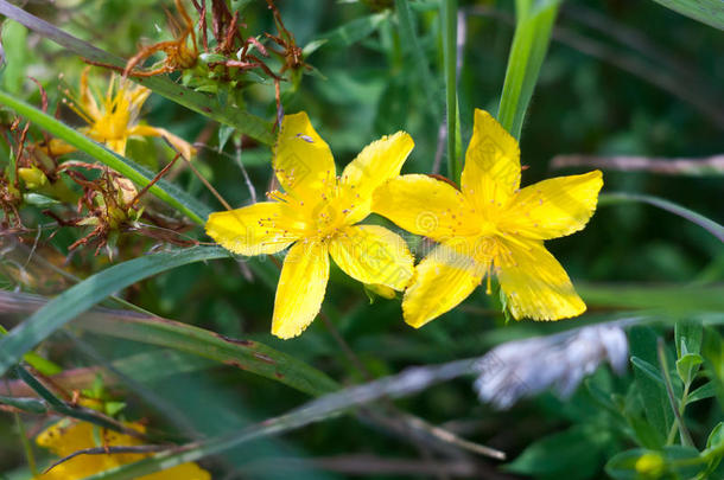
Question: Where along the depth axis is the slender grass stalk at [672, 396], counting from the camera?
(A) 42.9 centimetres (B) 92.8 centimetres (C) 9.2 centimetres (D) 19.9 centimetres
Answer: C

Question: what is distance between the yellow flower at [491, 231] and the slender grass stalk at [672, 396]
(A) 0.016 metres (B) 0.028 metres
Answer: B

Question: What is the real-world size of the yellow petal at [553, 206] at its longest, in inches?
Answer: 0.5 inches

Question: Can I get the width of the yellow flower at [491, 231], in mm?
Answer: 24 millimetres

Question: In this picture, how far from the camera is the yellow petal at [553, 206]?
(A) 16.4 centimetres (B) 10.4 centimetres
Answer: B

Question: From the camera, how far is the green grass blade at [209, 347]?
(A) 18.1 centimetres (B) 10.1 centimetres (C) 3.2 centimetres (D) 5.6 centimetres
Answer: B

